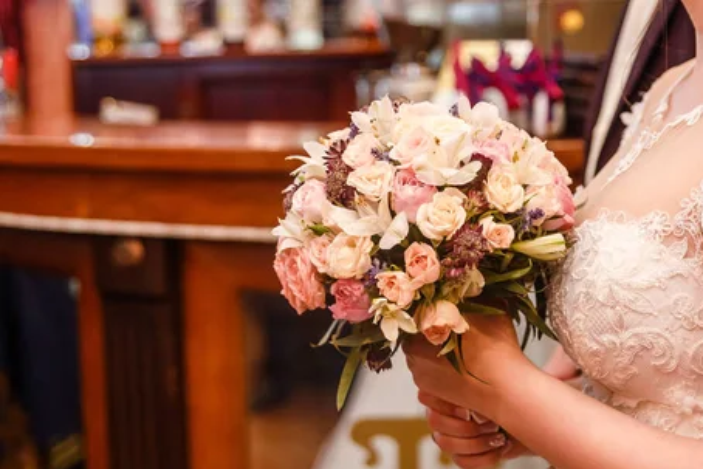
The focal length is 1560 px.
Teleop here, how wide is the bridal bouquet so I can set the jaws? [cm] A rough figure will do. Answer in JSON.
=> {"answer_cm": 23}
